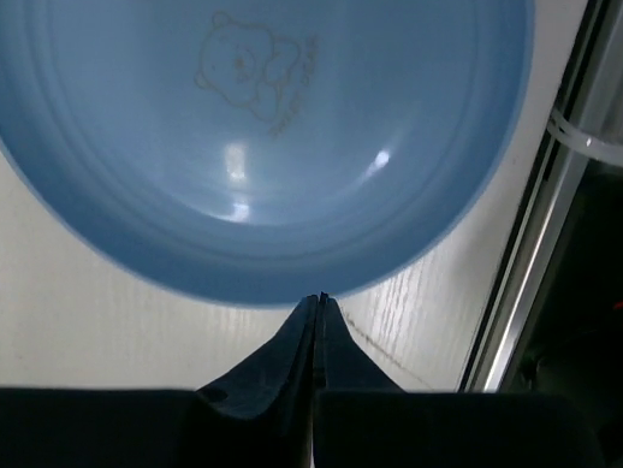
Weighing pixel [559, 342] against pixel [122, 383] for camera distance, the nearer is pixel [559, 342].
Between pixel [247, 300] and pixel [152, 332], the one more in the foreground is pixel [247, 300].
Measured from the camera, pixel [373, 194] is 21 cm away.
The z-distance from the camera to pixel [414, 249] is 20 cm.
